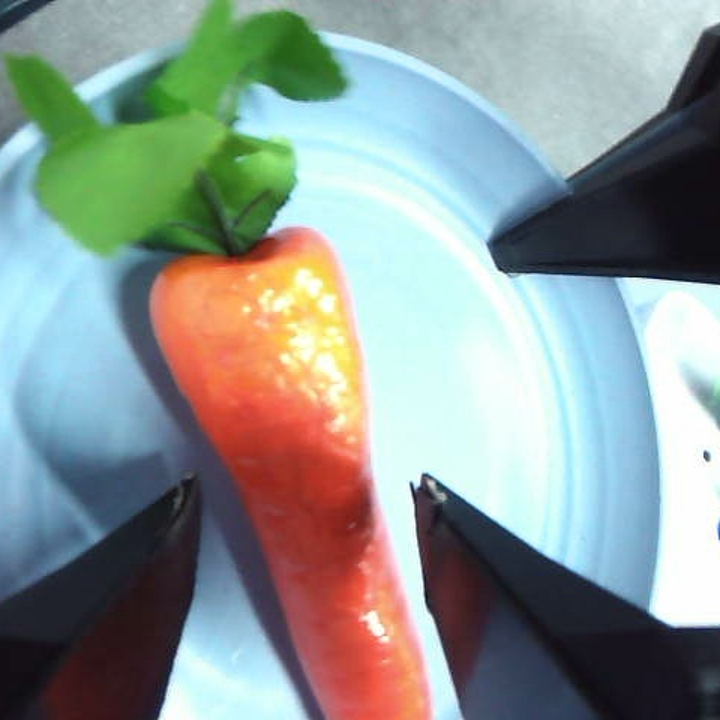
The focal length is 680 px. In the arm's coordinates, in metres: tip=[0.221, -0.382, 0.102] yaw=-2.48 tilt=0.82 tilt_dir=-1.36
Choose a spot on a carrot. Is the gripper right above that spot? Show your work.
Carrot: pixel (291, 437)
Spot straight below the gripper: (266, 514)
Offset right in the image ≈ 0.000 m
Offset up in the image ≈ 0.015 m
Image right, in the arm's axes = (cos(yaw), sin(yaw)) = (cos(-2.48), sin(-2.48)) = (-0.789, -0.614)
Image up, in the arm's axes = (-sin(yaw), cos(yaw)) = (0.614, -0.789)
Move = offset right · image right + offset up · image up = 0.000 · (-0.789, -0.614) + 0.015 · (0.614, -0.789) = (0.009, -0.012) m
Goal = tip + move = (0.221, -0.382) + (0.009, -0.012) = (0.230, -0.394) m
Length of the move = √(0.009² + (-0.012)²) = 0.015 m
Lined up (within 0.02 m)? 0.015 < 0.02, so yes
